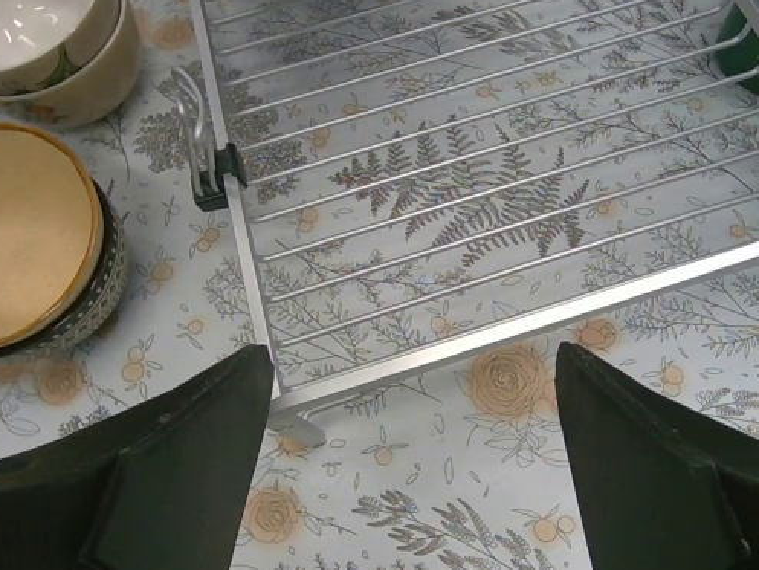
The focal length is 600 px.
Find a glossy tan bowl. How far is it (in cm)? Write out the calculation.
Location: (100, 87)
Endpoints: (14, 117), (138, 33)
Apparent size = sqrt((138 - 14)^2 + (117 - 33)^2) = 150 px
True size: about 8.9 cm
Distance = focal length * true size / apparent size = 600 * 8.9 / 150 = 35.6 cm
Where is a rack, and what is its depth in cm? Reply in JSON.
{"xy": [483, 144], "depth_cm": 37.7}
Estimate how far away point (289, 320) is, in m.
0.344
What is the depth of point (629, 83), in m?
0.387
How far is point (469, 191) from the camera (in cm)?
36.5
